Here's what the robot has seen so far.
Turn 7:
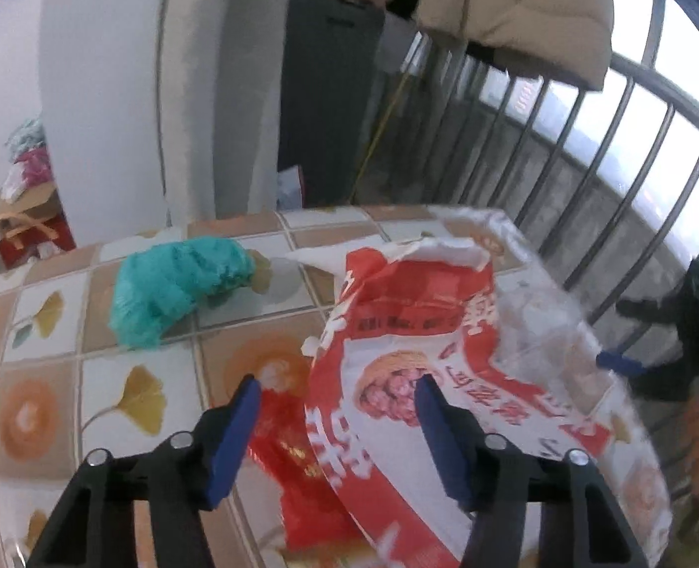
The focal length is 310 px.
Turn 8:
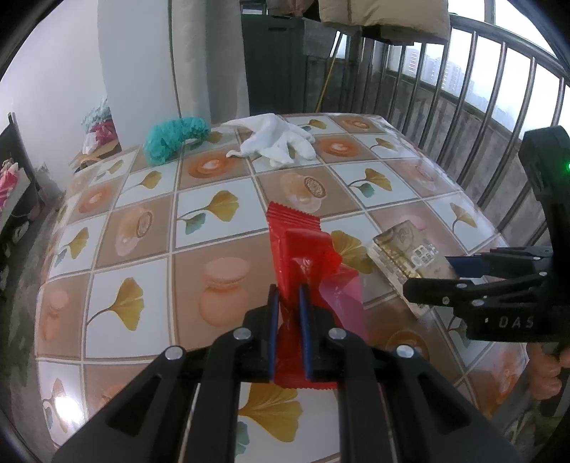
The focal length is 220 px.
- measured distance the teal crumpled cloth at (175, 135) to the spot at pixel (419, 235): 337 mm
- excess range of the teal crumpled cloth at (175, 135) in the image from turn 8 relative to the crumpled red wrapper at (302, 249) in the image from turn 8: 153 mm
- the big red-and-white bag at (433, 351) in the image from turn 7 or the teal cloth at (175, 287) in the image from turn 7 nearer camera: The teal cloth
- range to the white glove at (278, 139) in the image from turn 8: 308 mm
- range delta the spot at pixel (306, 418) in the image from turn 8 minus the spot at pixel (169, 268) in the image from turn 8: -71 mm
